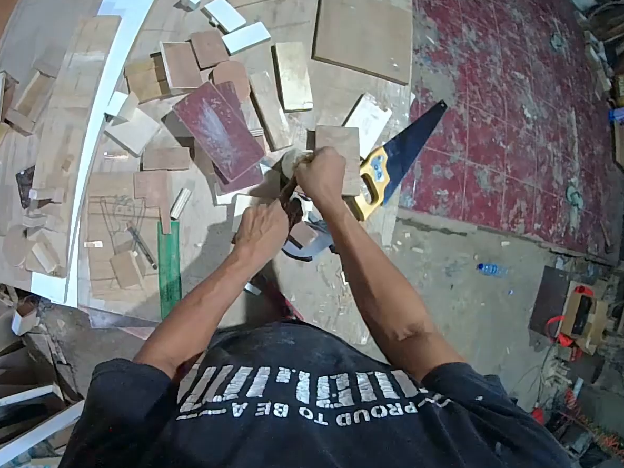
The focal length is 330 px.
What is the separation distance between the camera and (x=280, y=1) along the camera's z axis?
2.093 feet

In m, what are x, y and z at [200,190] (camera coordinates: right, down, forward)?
(-0.228, -0.091, 0.638)

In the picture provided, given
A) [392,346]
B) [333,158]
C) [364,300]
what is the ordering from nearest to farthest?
[392,346], [364,300], [333,158]

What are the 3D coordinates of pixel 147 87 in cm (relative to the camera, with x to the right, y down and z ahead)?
(-34.2, -32.0, 58.0)

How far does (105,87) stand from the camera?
0.54m

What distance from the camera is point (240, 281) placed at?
47.8cm

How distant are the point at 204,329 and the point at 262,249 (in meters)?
0.16

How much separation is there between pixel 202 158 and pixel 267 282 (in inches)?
11.75

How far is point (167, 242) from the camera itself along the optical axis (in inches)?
24.49

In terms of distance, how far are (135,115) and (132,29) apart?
0.22 meters

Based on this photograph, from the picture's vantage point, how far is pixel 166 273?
2.054 ft

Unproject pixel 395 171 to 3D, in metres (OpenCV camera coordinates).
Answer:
(0.196, -0.145, 0.730)

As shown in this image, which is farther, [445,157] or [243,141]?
[445,157]

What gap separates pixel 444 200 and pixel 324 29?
105.8cm

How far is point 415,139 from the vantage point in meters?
0.76

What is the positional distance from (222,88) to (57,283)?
553 millimetres

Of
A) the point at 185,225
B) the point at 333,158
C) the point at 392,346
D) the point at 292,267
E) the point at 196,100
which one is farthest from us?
the point at 292,267

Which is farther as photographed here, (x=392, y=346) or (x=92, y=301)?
(x=92, y=301)

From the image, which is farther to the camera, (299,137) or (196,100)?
(299,137)

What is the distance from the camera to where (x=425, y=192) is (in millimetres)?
1430

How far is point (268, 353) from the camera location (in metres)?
0.37

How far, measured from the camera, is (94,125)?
1.778 feet

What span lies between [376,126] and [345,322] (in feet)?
1.50
